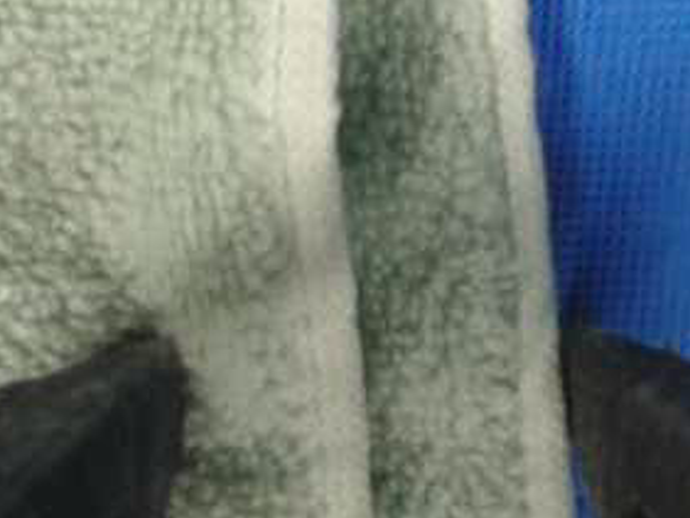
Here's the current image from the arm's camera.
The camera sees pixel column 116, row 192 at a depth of 14.8 centimetres.
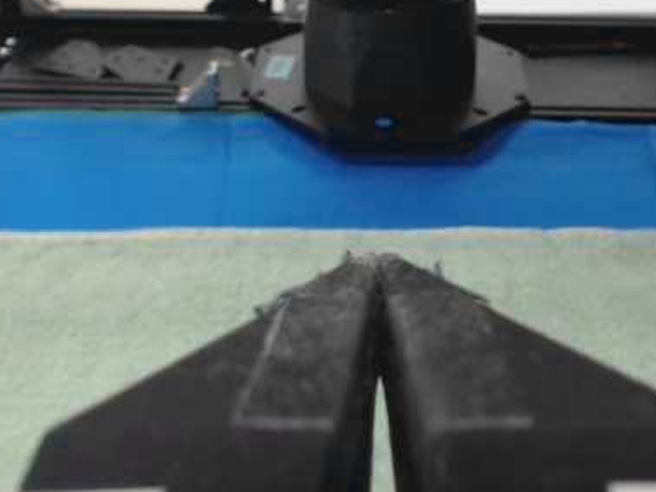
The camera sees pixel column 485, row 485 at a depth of 8.1 centimetres.
